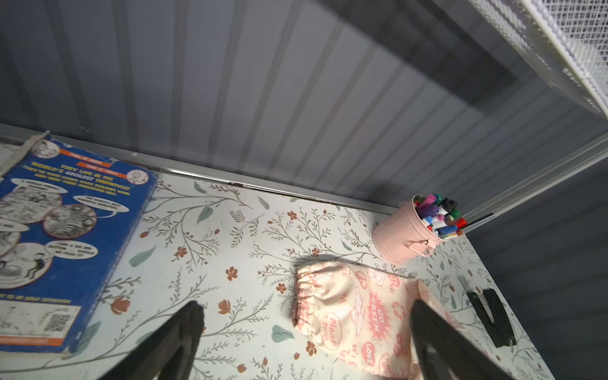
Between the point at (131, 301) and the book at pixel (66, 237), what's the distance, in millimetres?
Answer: 88 mm
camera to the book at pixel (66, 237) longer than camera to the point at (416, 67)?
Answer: no
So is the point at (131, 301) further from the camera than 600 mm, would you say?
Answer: no
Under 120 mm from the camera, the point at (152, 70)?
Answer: no
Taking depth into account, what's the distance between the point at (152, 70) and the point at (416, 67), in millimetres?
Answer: 360 mm
